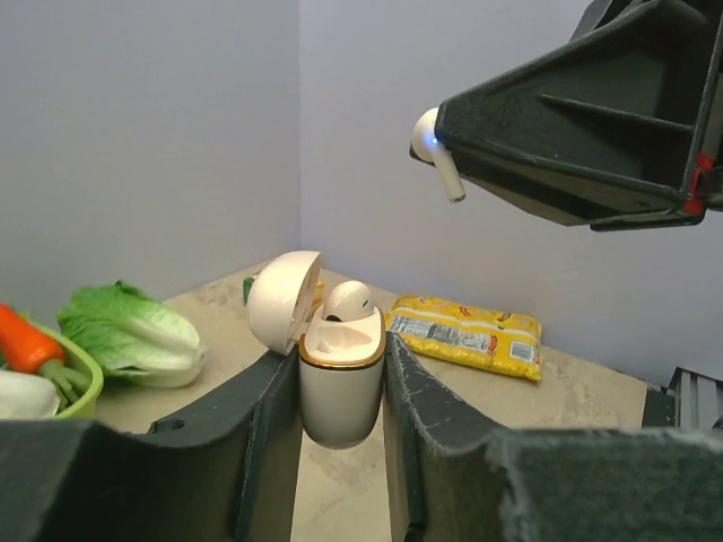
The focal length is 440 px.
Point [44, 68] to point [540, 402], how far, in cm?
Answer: about 73.0cm
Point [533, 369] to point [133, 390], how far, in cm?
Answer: about 51.0cm
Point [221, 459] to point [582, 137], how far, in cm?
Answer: about 14.0cm
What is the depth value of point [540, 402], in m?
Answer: about 0.559m
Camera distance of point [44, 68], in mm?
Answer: about 516mm
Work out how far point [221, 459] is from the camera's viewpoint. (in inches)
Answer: about 2.2in
